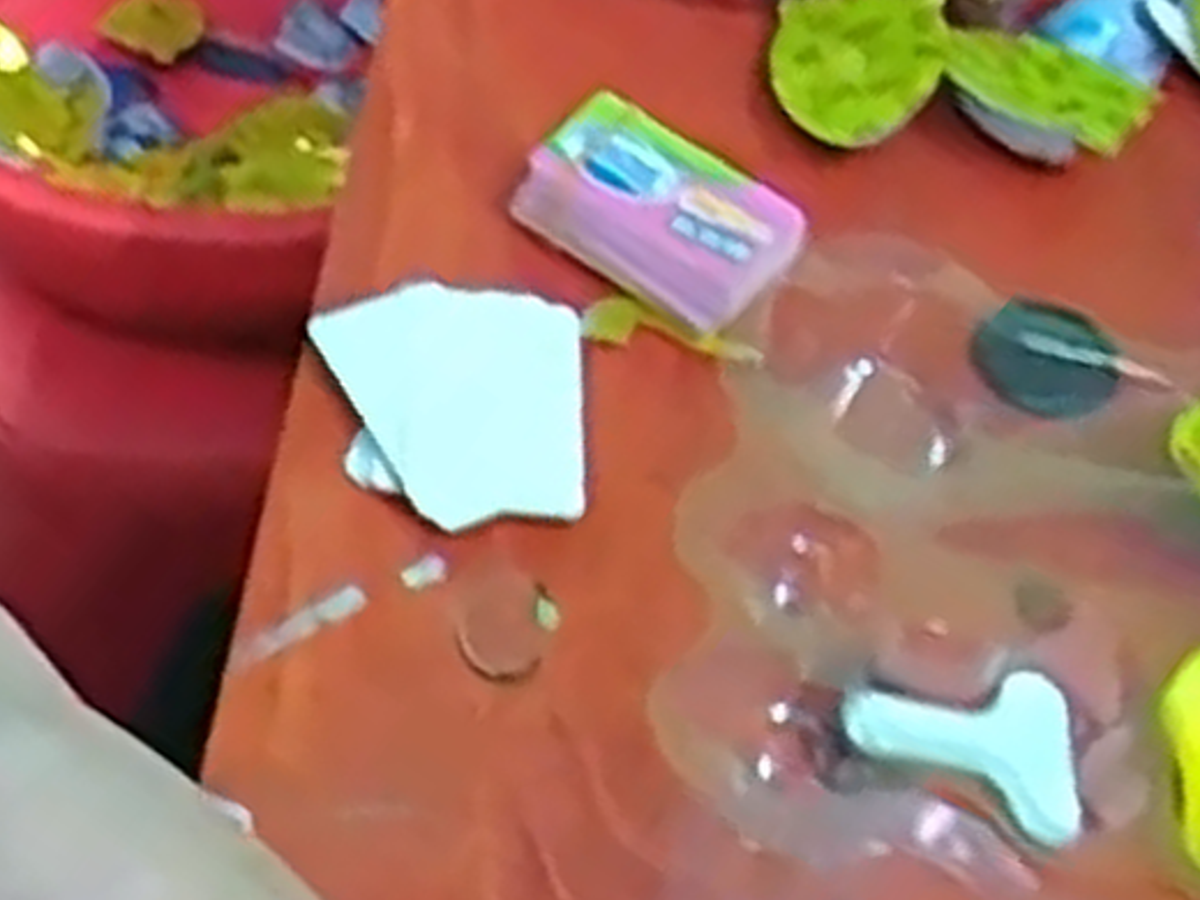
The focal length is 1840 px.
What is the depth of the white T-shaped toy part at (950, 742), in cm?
33.2
